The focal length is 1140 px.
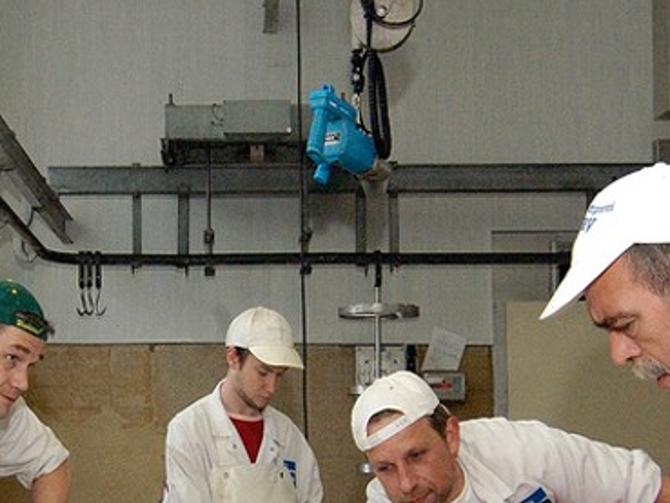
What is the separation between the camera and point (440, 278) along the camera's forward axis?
690 centimetres

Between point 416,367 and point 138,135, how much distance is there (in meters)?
2.16

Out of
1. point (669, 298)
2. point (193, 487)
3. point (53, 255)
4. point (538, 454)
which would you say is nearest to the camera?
point (669, 298)

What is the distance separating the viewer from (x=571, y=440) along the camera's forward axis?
3.36 meters

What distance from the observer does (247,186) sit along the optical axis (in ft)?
21.7

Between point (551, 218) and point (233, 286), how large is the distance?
193 centimetres

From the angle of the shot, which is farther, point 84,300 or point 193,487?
point 84,300

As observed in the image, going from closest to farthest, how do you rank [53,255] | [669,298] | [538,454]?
[669,298] < [538,454] < [53,255]

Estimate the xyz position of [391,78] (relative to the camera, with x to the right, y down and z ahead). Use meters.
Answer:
(0.32, -1.02, 7.08)

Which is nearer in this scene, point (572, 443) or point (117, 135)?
point (572, 443)

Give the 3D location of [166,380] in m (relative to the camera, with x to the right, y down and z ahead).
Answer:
(-0.99, 0.75, 6.56)

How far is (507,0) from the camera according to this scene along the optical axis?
7.27 m

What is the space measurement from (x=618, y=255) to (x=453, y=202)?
499 centimetres

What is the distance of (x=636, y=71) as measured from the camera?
286 inches

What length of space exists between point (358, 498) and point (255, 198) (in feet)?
6.17

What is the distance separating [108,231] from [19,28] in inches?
53.1

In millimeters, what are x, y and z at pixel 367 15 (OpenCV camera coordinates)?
(129, -1033, 5264)

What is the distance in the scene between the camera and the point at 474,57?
7.17 m

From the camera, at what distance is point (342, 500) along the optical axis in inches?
255

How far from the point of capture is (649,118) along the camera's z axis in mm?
7208

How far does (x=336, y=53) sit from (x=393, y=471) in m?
4.41

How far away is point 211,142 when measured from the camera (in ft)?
19.7

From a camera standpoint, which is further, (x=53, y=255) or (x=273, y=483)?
(x=53, y=255)
